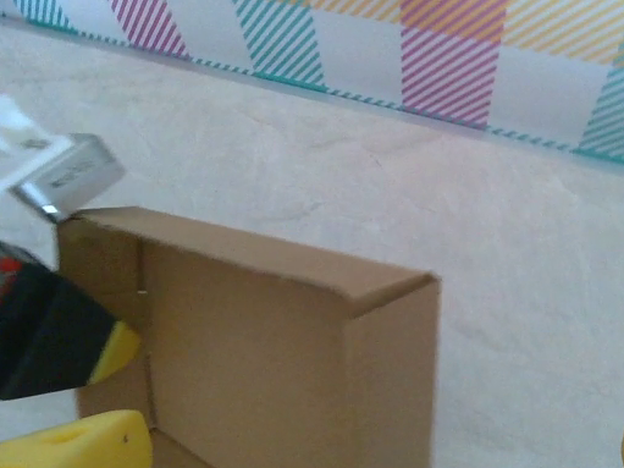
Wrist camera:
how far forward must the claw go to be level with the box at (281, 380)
approx. 104 mm
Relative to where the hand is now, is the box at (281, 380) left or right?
left
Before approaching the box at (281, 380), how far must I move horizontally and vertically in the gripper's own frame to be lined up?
left 46 mm; down 77 mm
